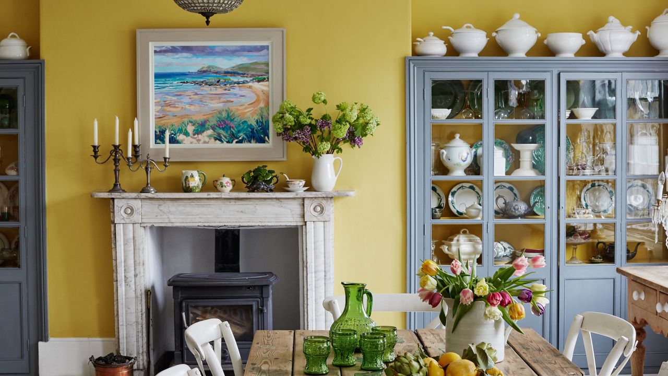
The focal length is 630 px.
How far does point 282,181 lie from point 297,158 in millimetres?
173

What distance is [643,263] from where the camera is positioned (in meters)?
4.04

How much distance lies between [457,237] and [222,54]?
1857mm

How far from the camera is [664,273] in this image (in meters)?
3.25

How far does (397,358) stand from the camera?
1.72m

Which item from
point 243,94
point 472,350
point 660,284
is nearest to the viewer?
point 472,350

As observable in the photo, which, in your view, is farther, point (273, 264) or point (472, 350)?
point (273, 264)

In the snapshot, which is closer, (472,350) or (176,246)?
(472,350)

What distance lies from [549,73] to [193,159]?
7.48ft

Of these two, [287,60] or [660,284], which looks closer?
[660,284]

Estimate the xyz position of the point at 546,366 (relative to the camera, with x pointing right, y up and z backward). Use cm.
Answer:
(70, -59, -207)

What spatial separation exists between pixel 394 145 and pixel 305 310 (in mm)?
1154

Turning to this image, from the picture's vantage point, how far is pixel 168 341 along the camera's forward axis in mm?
4336

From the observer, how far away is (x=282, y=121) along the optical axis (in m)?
3.71

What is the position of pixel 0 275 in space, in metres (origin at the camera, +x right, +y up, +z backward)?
(-2.07, -0.55, -3.93)

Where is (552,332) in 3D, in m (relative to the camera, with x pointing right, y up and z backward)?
(1.39, -0.92, -4.01)

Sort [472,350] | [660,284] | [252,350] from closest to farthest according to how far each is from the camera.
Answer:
[472,350] → [252,350] → [660,284]

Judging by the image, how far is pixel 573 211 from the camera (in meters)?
4.03

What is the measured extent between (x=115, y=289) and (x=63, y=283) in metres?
0.37

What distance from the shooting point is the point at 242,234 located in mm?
4297

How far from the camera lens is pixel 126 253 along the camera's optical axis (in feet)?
12.6

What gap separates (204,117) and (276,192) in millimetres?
656

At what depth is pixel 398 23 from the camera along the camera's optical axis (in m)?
3.91
